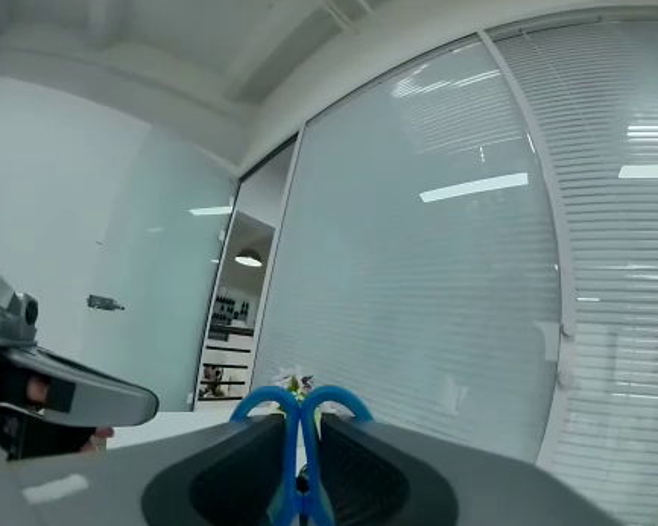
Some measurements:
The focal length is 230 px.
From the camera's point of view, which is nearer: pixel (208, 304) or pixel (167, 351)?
Pixel (167, 351).
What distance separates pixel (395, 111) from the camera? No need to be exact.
0.9 m.
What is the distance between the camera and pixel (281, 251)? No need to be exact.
1.2 m.
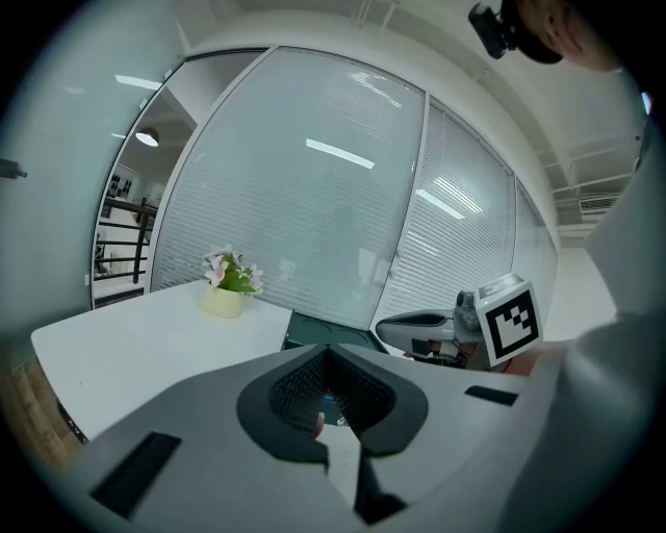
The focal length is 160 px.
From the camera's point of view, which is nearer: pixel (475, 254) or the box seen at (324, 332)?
The box seen at (324, 332).
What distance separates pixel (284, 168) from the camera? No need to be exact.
0.6 m.
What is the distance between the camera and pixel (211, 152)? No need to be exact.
0.6 m.
